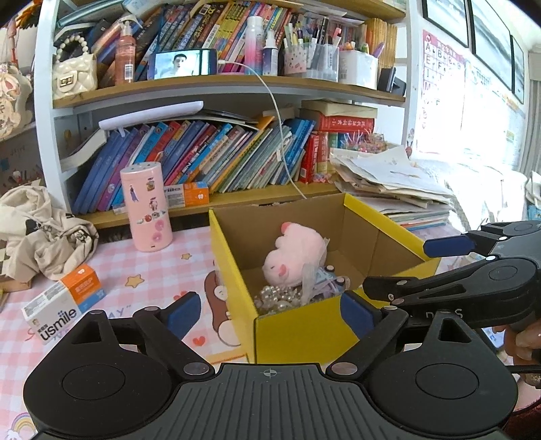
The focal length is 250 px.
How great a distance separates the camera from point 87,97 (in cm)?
35.5

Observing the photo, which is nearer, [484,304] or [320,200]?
[484,304]

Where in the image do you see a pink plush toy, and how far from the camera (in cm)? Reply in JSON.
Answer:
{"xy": [295, 259], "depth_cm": 36.2}

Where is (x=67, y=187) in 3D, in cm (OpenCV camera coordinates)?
(-47.3, -10.7, 43.8)

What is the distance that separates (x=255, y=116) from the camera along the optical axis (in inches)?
26.50

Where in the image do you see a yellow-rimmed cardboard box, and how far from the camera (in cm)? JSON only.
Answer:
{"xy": [300, 330], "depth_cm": 21.0}

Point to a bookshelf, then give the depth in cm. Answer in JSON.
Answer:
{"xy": [220, 149], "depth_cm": 59.0}

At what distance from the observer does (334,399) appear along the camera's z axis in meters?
0.048

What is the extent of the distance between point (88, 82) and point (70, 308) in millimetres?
431

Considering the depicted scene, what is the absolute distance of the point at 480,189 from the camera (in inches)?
42.85

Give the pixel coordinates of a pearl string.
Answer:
[277, 301]

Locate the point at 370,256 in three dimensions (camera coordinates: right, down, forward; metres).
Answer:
(0.163, 0.038, 0.396)

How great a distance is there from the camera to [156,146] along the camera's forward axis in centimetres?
52.8

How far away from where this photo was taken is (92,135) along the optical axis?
415 mm

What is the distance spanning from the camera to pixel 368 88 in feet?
1.841

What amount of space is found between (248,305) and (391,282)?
4.35 inches

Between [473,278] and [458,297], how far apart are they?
18 mm

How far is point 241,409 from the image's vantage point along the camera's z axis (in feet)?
0.151

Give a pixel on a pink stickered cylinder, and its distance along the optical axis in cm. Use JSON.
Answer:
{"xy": [147, 205], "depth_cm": 42.4}

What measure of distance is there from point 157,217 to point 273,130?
36.4 centimetres

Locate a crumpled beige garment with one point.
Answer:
(41,234)

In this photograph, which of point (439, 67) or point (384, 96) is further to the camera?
point (439, 67)

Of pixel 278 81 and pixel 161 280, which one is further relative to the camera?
pixel 278 81
